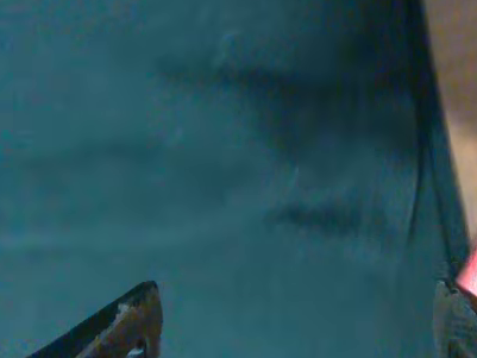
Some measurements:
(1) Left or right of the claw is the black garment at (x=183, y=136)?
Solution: left
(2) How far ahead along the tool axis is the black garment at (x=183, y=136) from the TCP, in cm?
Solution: 9.8
